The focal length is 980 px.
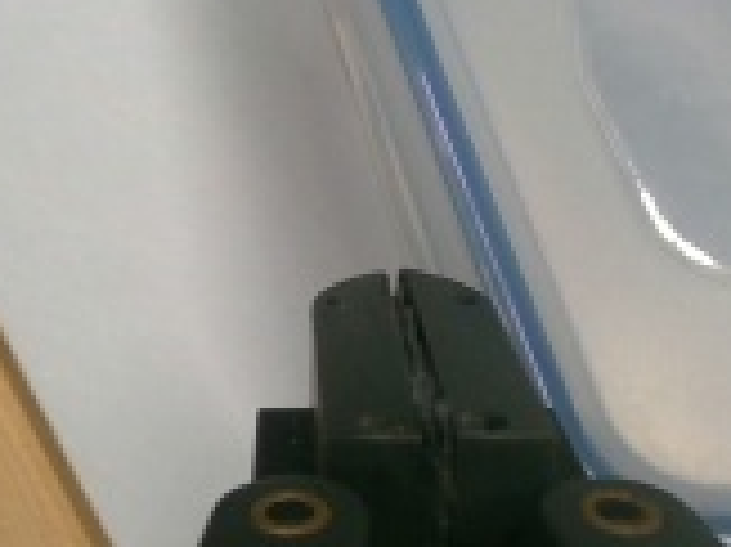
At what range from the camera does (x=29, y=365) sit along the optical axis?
18.6 cm

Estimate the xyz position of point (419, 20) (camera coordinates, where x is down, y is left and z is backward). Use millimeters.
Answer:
(-53, -11, -208)

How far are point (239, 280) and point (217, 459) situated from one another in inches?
1.44

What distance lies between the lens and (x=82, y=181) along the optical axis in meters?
0.21

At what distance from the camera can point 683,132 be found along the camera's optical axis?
7.78 inches

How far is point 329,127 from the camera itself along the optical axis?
0.21 m

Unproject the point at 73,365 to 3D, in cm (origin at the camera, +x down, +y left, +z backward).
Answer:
(1.8, 5.6, -18.5)

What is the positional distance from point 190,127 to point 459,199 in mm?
62

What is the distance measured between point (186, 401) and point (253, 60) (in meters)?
0.08

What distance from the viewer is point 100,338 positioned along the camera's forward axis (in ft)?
0.61

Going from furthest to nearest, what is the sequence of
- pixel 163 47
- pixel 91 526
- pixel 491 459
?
pixel 163 47 > pixel 91 526 > pixel 491 459

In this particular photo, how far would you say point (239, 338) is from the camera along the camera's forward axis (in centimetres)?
18.5

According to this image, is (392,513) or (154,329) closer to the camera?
(392,513)

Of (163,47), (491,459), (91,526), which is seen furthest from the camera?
(163,47)

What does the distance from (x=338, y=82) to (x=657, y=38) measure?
6.7 cm

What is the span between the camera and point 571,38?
0.21 metres

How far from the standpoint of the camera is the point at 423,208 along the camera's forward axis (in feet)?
0.63

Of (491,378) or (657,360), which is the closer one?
(491,378)

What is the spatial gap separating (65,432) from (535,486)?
12.2cm

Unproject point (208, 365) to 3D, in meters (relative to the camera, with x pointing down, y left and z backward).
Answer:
(0.017, 0.030, -0.182)

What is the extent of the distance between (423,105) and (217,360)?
0.216 ft

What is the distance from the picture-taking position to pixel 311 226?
19.6 cm

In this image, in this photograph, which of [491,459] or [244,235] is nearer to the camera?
[491,459]
